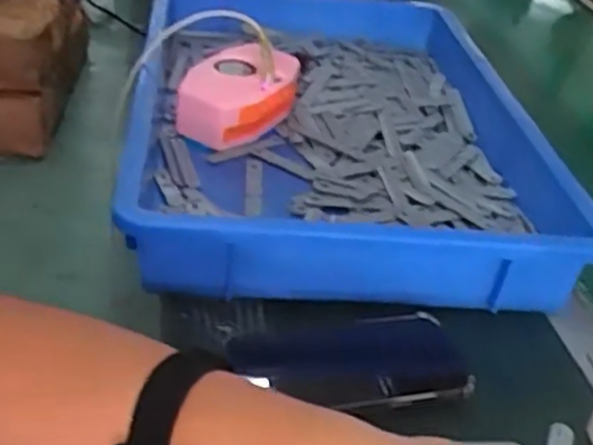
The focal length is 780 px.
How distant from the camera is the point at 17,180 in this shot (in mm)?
2133

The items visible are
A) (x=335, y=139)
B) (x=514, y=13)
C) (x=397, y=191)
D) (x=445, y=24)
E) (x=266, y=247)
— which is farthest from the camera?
(x=514, y=13)

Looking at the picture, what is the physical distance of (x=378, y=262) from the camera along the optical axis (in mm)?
575

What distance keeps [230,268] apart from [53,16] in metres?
1.898

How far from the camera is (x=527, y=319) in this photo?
609mm

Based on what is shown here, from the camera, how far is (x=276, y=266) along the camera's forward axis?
0.575 meters

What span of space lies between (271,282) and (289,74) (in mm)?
295

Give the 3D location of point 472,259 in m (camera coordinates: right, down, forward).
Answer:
(0.128, 0.027, 0.569)

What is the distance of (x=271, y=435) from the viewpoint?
0.350 metres

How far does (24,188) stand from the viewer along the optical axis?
7.001ft

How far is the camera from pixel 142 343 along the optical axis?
0.384 m

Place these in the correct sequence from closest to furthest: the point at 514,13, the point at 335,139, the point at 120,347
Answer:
the point at 120,347
the point at 335,139
the point at 514,13

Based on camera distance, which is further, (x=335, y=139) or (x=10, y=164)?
(x=10, y=164)

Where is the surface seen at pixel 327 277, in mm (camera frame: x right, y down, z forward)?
(23, 41, 587)

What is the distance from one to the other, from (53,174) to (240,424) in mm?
1878

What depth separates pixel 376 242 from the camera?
55.9cm

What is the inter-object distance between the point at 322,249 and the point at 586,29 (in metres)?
1.233

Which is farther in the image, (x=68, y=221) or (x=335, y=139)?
(x=68, y=221)

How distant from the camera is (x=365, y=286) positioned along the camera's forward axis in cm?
59.6

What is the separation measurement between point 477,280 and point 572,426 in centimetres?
12.2

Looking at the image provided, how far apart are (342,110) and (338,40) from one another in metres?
0.192

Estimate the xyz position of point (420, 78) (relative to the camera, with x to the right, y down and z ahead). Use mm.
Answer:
(150, -173, 948)

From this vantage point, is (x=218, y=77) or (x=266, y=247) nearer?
(x=266, y=247)
